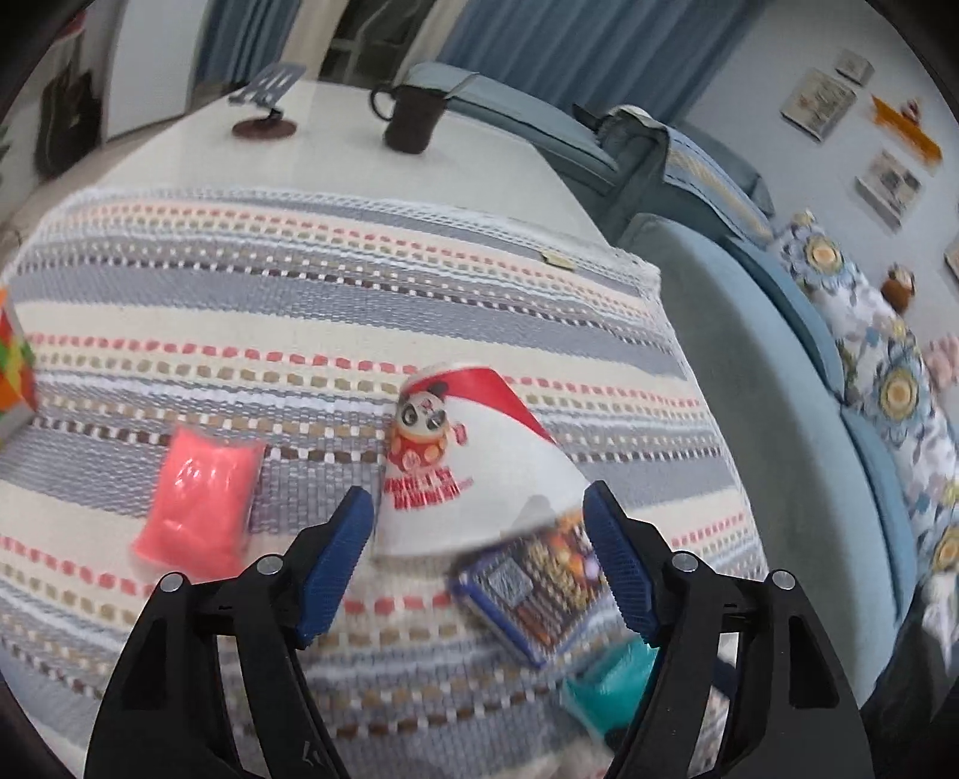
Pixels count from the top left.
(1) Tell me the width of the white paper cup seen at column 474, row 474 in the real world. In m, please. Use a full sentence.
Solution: The breadth of the white paper cup seen at column 474, row 474 is about 0.086 m.
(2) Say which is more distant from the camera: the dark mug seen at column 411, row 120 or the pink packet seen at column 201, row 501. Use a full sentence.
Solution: Between the dark mug seen at column 411, row 120 and the pink packet seen at column 201, row 501, the one lying at greater depth is the dark mug.
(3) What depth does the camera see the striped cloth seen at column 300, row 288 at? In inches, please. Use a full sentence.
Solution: From where the picture was taken, the striped cloth seen at column 300, row 288 is about 8.2 in away.
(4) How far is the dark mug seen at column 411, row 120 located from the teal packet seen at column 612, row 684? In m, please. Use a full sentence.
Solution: Between the dark mug seen at column 411, row 120 and the teal packet seen at column 612, row 684, the distance is 0.584 m.
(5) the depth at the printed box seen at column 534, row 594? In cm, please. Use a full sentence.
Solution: Relative to the camera, the printed box seen at column 534, row 594 sits at a depth of 14.5 cm.
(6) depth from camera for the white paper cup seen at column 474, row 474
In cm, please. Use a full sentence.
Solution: Seen from the camera, the white paper cup seen at column 474, row 474 lies at a depth of 14.2 cm.
